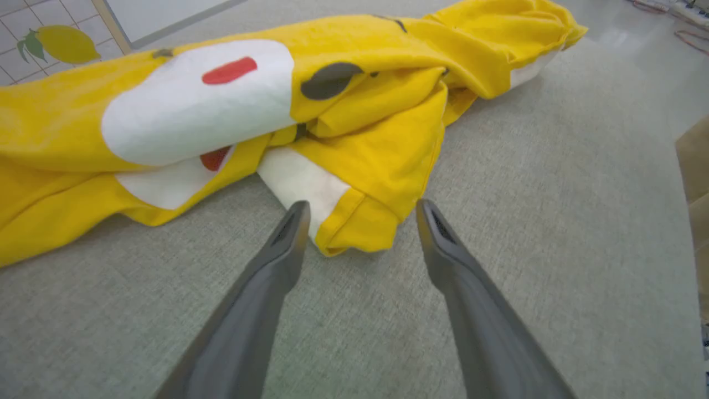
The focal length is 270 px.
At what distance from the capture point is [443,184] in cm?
15.5

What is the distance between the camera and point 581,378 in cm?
11.1

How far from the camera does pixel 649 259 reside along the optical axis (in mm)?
153

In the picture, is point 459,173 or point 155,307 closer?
point 155,307

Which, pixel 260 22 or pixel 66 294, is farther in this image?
pixel 260 22

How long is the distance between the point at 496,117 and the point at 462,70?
0.211 feet

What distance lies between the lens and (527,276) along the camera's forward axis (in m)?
0.132

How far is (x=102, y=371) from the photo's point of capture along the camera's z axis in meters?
0.090

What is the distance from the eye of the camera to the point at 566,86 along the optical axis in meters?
0.246

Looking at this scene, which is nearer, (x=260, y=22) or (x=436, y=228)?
(x=436, y=228)

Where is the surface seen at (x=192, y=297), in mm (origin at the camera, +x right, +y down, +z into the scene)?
(-64, 44, 107)

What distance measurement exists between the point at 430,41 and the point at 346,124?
8.3cm

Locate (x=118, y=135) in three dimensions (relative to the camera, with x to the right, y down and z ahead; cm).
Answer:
(-9.2, -2.1, 10.3)

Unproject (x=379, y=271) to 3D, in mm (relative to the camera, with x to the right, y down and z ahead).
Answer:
(12, 37, 121)

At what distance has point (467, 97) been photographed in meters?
0.180

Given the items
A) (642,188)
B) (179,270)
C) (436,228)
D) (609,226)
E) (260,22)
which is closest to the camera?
(436,228)

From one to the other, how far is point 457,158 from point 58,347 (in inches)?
8.10

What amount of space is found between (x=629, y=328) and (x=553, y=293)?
4.5 cm

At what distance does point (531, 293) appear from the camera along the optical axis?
0.127 metres

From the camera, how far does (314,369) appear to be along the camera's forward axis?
0.097 metres

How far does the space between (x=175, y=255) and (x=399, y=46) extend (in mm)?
141

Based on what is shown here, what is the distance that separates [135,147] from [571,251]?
21.7 centimetres

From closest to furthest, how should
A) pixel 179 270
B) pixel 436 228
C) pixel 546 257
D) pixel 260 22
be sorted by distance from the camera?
pixel 436 228 → pixel 179 270 → pixel 546 257 → pixel 260 22
